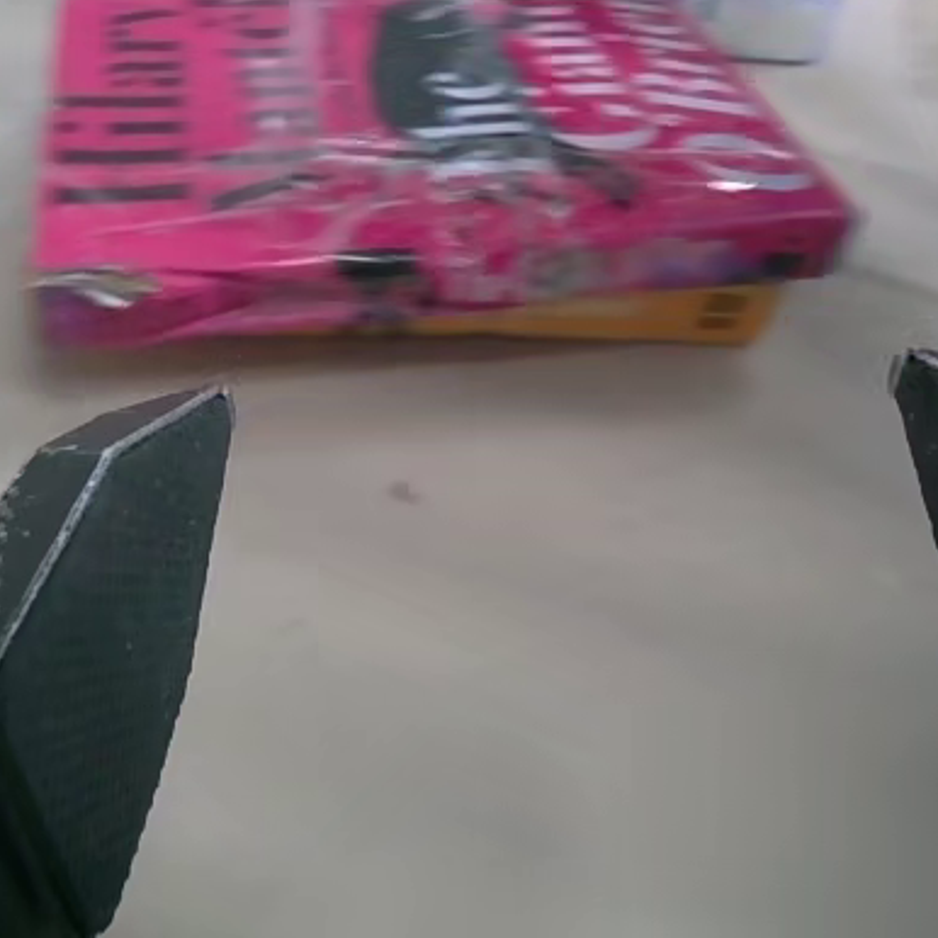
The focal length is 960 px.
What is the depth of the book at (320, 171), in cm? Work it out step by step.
Real size ~ 23.1 cm
Endpoints: (37, 171), (822, 171)
Size in pixels = 822 - 37 = 785 px
Distance from the camera = focal length * real size / size in pixels = 960 * 23.1 / 785 = 28.2 cm
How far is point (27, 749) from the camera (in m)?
0.06
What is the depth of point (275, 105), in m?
0.29
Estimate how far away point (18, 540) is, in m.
0.06
